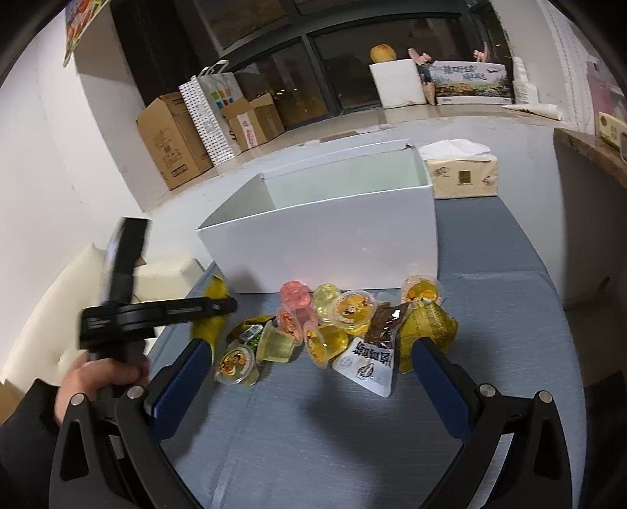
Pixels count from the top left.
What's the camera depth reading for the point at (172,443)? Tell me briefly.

The point at (172,443) sits about 18.8 cm away.

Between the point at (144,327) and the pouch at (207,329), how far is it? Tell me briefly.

Roughly 7.4 cm in a straight line.

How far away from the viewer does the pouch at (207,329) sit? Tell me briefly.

20.9 cm from the camera.

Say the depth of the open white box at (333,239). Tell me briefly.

Roughly 24.0 cm from the viewpoint.

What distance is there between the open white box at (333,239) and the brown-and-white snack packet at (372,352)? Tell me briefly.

Somewhere around 11.7 cm.

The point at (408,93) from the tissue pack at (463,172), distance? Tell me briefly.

Around 53.7 cm.

